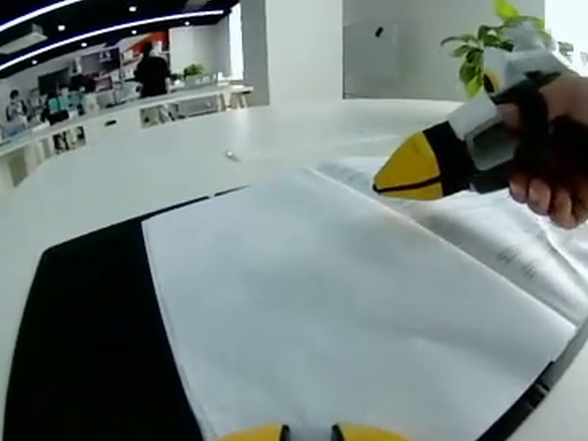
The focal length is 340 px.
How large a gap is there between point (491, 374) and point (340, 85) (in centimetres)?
323.4

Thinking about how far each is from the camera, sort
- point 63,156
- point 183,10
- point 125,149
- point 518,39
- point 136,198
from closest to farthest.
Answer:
point 518,39, point 136,198, point 125,149, point 63,156, point 183,10

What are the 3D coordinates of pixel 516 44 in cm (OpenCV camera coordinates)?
(17.0, -14.8, 19.7)

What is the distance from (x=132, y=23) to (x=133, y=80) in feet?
8.067

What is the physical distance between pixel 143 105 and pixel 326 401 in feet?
8.008

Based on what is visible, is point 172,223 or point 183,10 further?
point 183,10

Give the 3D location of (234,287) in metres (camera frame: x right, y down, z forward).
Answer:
(-0.036, 0.040, 0.198)

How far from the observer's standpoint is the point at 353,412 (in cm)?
11.6

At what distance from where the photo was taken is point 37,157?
7.841 ft

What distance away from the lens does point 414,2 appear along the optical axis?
2599mm

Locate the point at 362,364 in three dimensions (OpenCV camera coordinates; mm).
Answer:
(31, 63, 138)

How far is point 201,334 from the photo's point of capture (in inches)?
6.47

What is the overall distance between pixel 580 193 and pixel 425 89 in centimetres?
307.6

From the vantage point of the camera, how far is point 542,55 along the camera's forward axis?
0.579 feet

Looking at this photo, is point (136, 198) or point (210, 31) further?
point (210, 31)

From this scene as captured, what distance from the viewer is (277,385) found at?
132 millimetres

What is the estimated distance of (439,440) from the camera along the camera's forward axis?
0.099m

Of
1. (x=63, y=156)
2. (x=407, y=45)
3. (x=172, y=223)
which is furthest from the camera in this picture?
(x=407, y=45)

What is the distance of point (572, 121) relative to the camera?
15.9 centimetres

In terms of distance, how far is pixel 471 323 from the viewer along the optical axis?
15.0 centimetres

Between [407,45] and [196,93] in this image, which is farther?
[407,45]

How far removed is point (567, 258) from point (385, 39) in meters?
3.433

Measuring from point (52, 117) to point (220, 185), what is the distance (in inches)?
228.84
